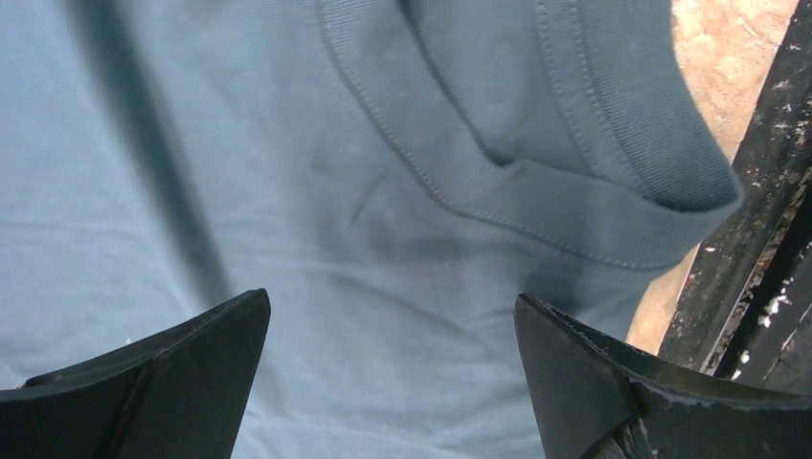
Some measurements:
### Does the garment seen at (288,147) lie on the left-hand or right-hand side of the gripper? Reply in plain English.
I'm going with left.

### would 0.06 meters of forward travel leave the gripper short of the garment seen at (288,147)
No.

